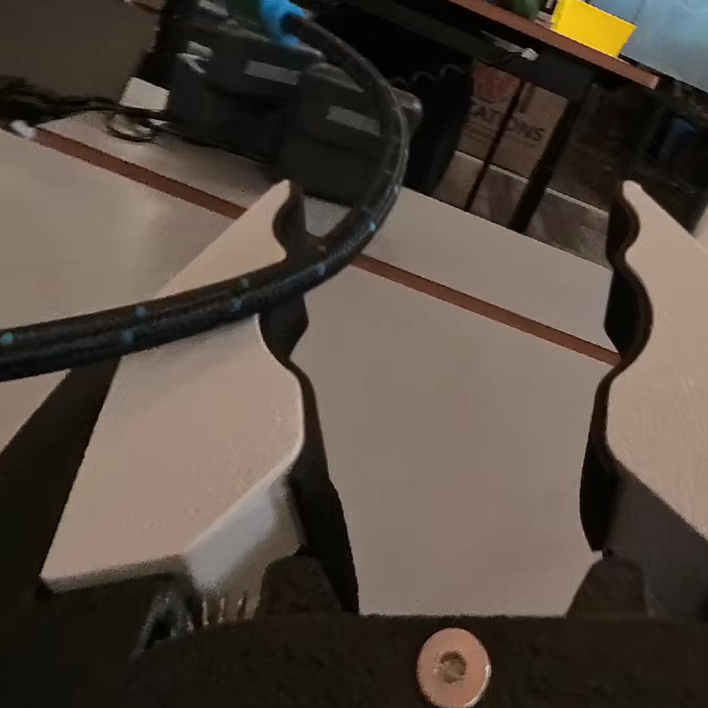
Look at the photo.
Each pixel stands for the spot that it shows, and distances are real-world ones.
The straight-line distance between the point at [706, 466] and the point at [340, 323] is 243 mm.
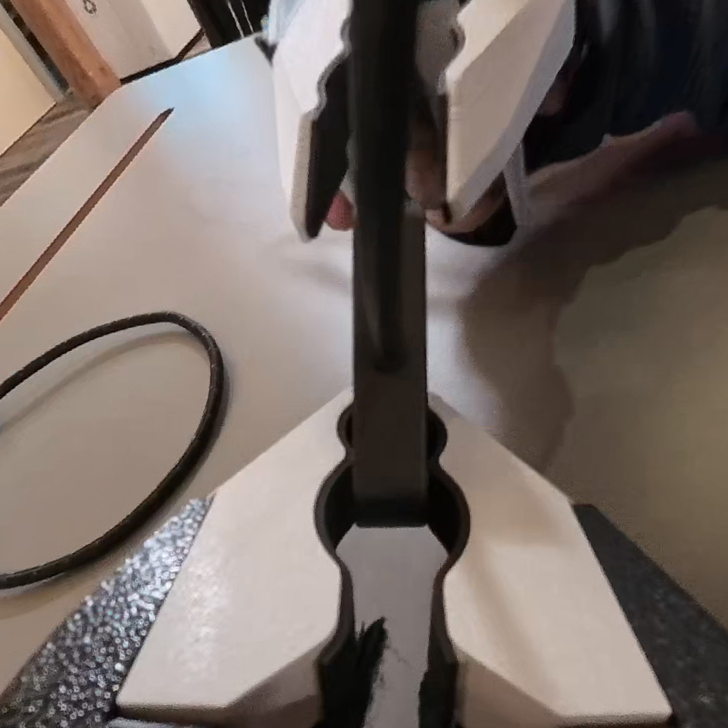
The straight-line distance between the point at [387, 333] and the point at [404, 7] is 45 mm.
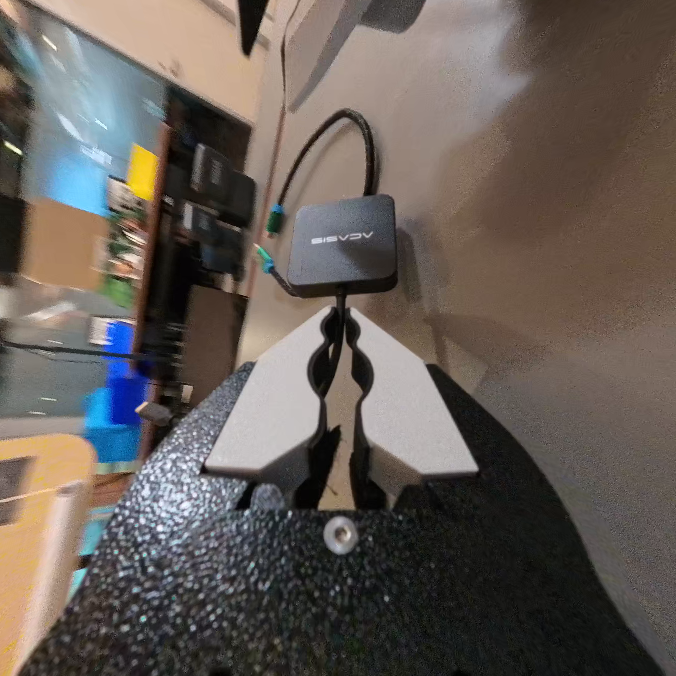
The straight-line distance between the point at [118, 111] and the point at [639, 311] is 4260 mm.
